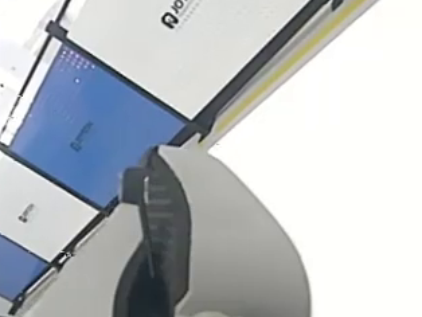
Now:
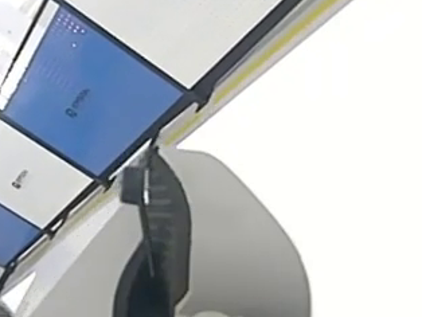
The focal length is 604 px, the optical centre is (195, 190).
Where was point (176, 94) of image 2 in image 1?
[179, 125]
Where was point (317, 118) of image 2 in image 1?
[310, 145]
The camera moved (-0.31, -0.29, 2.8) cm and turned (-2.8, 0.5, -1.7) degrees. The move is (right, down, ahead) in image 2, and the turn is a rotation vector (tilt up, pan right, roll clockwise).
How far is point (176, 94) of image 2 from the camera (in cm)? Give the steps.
In image 1: (179, 125)
Lens distortion: small
With the camera's turn undone = (179, 125) rotated by (2.8, -0.5, 1.7) degrees = (176, 94)
Disparity in x = 176 - 176 = 0 px, too small to triangulate
Estimated depth ~ 322.6 cm
